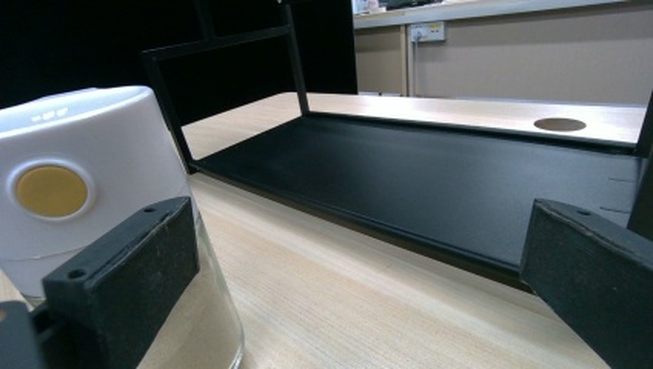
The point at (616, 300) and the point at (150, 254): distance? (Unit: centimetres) 8.8
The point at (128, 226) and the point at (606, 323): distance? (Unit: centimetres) 9.5
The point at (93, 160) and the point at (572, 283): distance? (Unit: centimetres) 10.3
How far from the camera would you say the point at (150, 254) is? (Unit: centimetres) 6.3
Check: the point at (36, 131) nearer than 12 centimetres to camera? Yes.
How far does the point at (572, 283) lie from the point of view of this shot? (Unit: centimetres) 7.2
